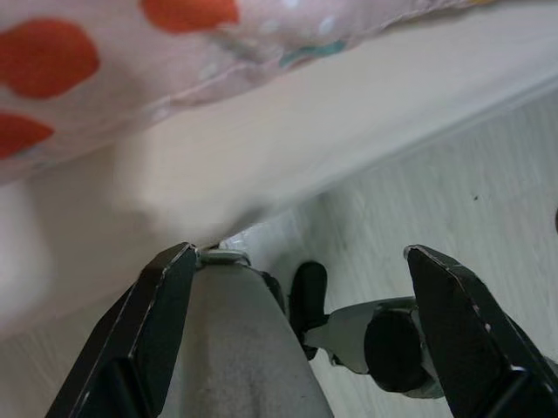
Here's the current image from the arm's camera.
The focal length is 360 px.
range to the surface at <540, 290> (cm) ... 85.1
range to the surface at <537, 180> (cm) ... 83.1
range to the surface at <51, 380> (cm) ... 57.9
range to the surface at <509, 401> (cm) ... 6.7
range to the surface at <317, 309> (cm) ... 66.4
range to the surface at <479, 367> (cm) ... 7.3
